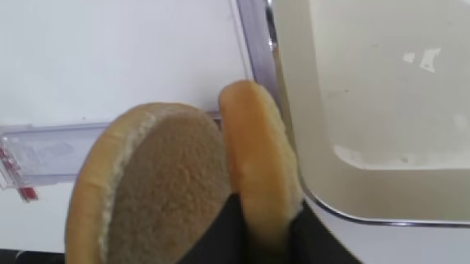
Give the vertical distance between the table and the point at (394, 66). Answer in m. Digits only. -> 0.000
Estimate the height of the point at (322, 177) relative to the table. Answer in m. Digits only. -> 0.016
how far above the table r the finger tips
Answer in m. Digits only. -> 0.071
